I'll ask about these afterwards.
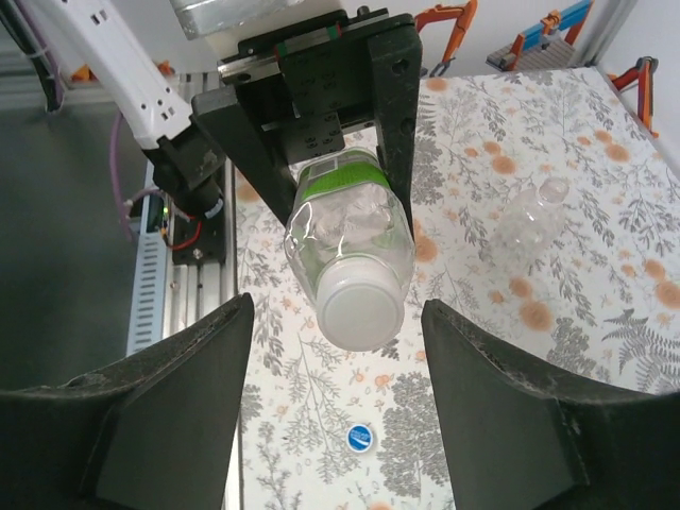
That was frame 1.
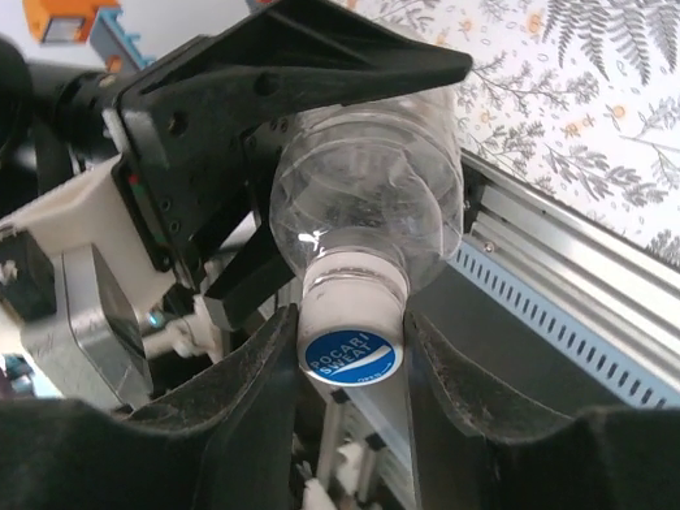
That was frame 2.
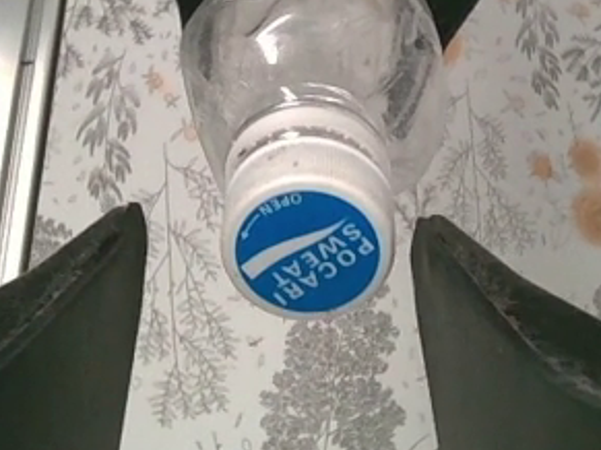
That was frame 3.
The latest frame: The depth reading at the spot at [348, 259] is 0.138 metres.
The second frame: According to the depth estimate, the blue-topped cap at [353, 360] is 0.134 metres from the camera.
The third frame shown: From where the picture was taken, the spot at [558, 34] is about 0.604 metres away.
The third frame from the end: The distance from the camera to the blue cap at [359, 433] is 0.449 metres.
